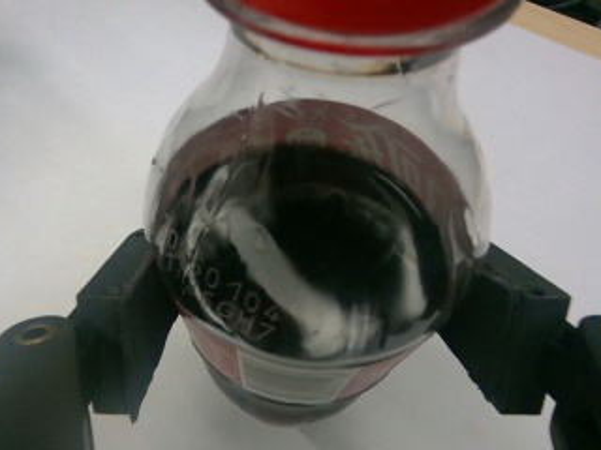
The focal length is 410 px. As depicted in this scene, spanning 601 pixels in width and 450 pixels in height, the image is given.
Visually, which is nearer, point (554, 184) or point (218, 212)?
point (218, 212)

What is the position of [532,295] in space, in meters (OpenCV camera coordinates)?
(0.039, 0.012, 0.072)

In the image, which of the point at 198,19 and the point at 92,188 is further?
the point at 198,19

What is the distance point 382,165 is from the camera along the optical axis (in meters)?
0.066

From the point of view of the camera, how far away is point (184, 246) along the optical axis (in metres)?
0.071

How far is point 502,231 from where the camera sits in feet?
0.791

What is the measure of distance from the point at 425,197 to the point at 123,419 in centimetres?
15.9

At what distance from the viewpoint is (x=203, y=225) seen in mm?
68

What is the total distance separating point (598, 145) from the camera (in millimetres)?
292

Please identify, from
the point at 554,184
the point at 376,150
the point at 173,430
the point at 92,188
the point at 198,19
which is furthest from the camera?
the point at 198,19

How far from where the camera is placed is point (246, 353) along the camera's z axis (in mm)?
71

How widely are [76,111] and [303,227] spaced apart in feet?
0.897

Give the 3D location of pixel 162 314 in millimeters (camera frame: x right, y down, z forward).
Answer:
(-30, 19, 86)

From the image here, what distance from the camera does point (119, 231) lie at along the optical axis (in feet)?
0.718

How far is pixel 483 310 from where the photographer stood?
0.082 m

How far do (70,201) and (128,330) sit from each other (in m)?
0.195

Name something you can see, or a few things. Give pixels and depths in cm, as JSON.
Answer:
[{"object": "red label", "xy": [292, 370], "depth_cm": 7.1}, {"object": "red screw cap", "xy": [357, 19], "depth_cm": 4.7}, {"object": "bottle", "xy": [314, 254], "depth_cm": 6.6}]

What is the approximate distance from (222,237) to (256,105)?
0.072 ft
